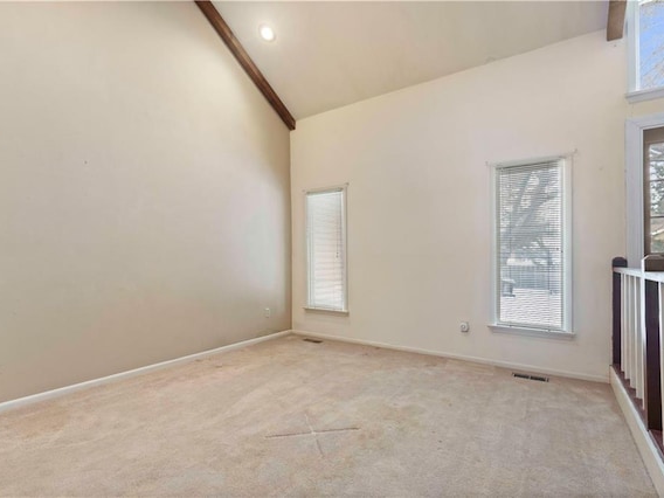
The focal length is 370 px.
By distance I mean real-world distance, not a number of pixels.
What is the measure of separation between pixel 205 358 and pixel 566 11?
4.84m

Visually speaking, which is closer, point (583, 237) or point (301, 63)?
point (583, 237)

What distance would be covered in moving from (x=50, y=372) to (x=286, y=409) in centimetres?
198

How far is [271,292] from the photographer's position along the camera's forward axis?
16.5ft

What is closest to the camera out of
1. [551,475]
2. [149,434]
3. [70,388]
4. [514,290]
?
[551,475]

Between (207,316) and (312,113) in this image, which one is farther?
(312,113)

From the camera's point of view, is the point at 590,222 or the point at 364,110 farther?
the point at 364,110

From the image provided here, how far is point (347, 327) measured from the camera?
4.81 meters

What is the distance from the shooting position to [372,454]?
2.09 metres

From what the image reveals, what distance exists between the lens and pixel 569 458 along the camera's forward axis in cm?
206

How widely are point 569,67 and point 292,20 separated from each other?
283cm

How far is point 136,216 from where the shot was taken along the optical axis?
3.54 m

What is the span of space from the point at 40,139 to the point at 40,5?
3.54 ft

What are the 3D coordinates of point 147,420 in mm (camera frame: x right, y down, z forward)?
(-1278, 1187, 2520)

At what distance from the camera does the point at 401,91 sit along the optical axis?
436 cm

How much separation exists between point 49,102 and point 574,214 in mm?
4620

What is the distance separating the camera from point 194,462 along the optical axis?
6.55ft

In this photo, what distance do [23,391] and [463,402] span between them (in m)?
3.39

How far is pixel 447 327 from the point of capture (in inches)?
159

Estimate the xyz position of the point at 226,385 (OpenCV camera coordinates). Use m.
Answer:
(-0.93, 1.20, 3.21)

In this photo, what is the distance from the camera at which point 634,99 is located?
3.16 m

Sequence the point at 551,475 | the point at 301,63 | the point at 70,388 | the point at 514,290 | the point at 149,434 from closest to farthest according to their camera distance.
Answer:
1. the point at 551,475
2. the point at 149,434
3. the point at 70,388
4. the point at 514,290
5. the point at 301,63

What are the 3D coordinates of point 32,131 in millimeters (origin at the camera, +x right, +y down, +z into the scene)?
(-2376, -930, 2862)
